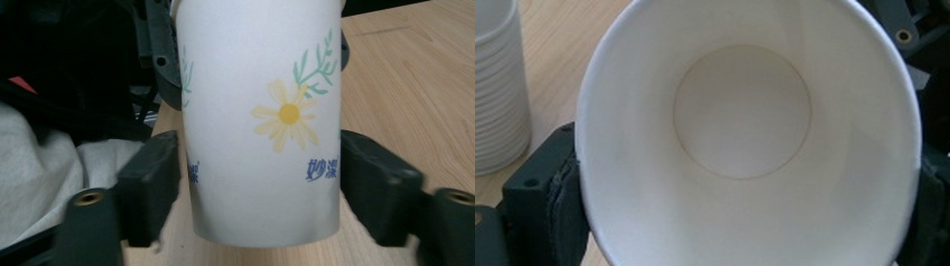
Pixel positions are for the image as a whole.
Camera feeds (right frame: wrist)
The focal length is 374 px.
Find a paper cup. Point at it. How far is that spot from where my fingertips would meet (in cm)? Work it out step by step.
Where the fingertips would meet: pixel (722, 158), depth ≈ 11.2 cm
Paper cup: pixel (749, 156), depth ≈ 11.4 cm
Forward = object depth - fingertip depth = 11.4 - 11.2 = 0.2 cm
Right of the fingertips ≈ 0.8 cm
Down from the fingertips ≈ 0.0 cm
Straight-line distance = sqrt(forward^2 + right^2 + down^2) = sqrt(0.2^2 + 0.8^2 + 0.0^2) = 0.8 cm
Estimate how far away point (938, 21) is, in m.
0.127
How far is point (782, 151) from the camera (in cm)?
11.1
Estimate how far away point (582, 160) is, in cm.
8.0
